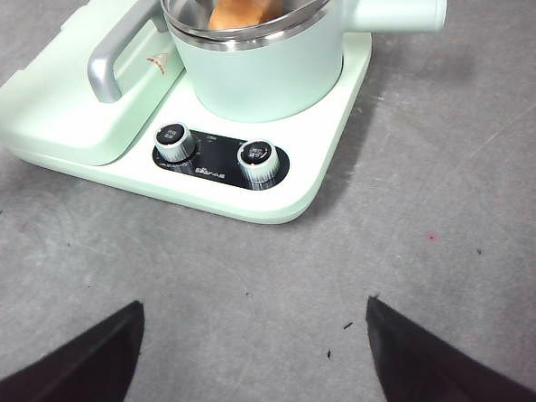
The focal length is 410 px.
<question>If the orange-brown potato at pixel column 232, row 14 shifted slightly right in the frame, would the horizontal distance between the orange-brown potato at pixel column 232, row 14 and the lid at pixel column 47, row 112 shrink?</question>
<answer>no</answer>
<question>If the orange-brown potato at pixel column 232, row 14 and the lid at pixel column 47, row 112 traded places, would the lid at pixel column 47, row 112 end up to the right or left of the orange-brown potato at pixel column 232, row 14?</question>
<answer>right</answer>
